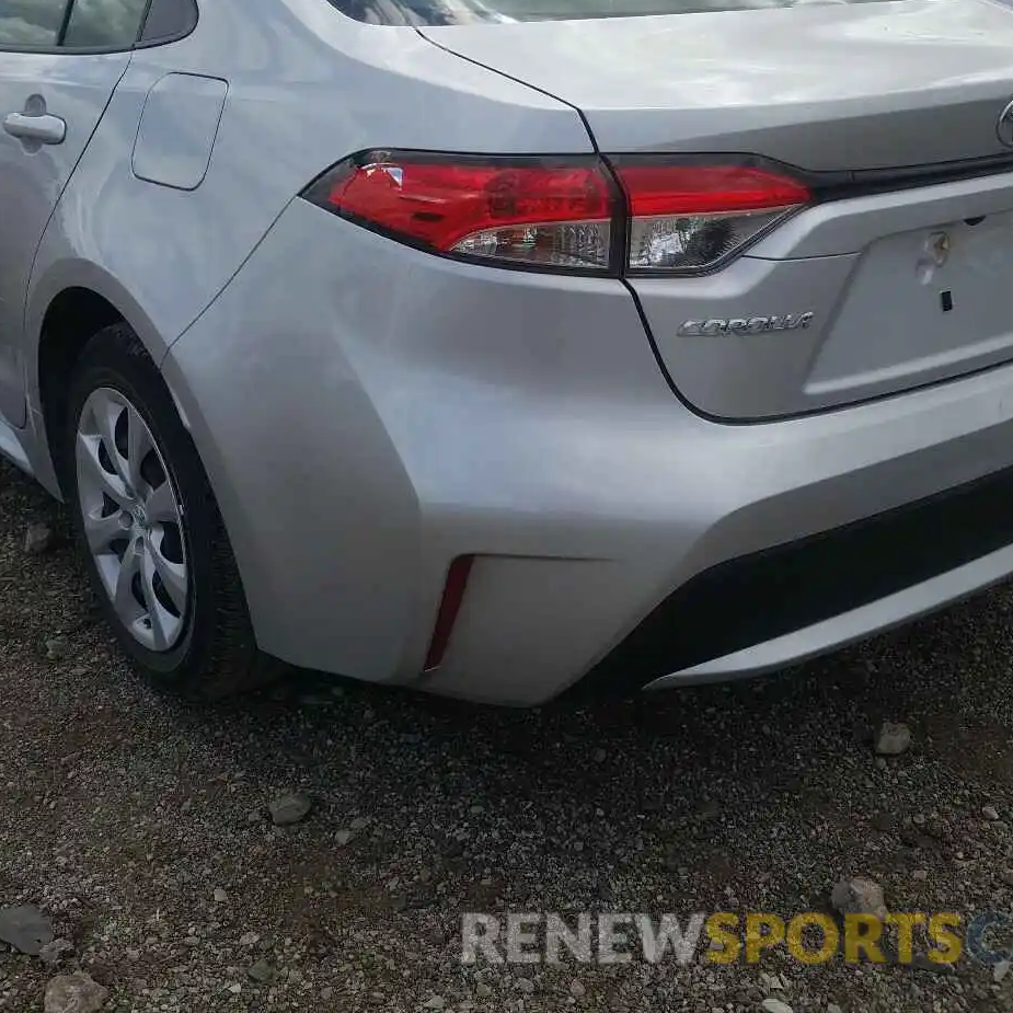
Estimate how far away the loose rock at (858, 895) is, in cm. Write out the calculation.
Opposite edges: (830, 898), (884, 898)
Actual span: about 8.1 cm
Span in the image = 884 - 830 = 54 px
Focal length: about 1460 px
Distance from the camera = focal length * actual span / span in the image = 1460 * 8.1 / 54 = 219.0 cm
